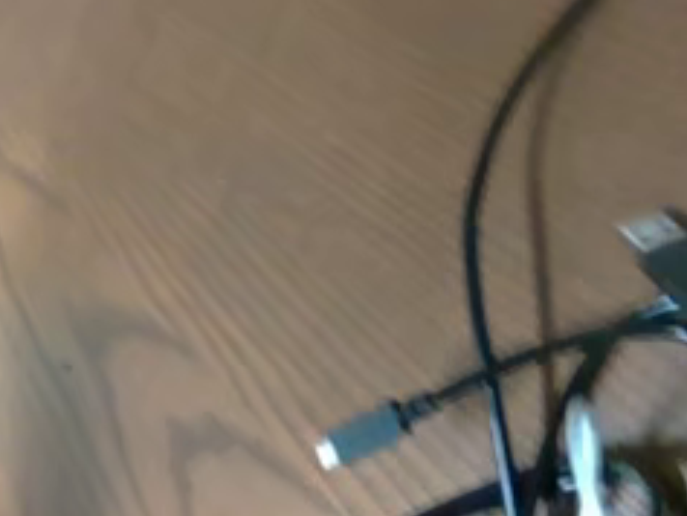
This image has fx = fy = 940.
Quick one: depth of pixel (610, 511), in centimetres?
The range from the camera to pixel (610, 511) is 23.0cm.

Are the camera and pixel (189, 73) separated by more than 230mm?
Yes

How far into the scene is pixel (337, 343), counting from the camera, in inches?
Seen from the camera, pixel (337, 343) lies at a depth of 12.3in.

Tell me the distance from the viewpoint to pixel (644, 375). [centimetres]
Pixel (644, 375) lies at roughly 23.1cm from the camera.

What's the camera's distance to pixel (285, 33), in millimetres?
From the lens, pixel (285, 33) is about 365mm away.

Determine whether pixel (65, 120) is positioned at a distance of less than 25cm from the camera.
No

